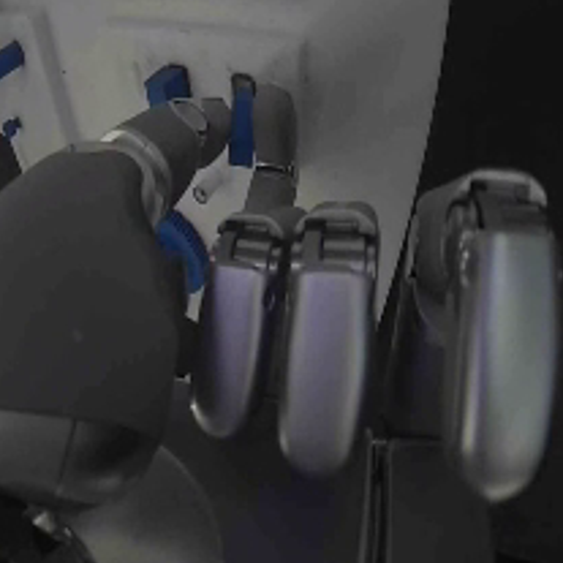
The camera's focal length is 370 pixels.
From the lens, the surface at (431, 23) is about 11.0 cm away.
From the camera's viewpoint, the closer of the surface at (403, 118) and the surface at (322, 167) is the surface at (403, 118).
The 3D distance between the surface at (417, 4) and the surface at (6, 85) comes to 30.4 cm.
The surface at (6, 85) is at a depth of 22.8 cm.
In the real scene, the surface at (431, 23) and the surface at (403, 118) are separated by 3.2 cm, point to point.
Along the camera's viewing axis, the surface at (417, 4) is 10.8 cm out.
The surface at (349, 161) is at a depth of 15.8 cm.
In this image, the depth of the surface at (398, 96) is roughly 13.1 cm.
